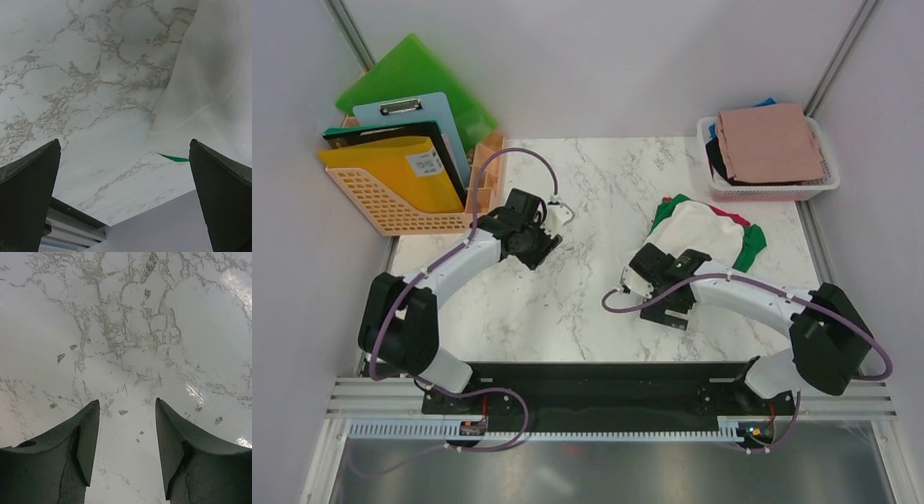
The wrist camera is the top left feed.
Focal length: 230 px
Determine whether the white t-shirt @ 251,71 is within 20 cm of the end-effector fingertips. -> Yes
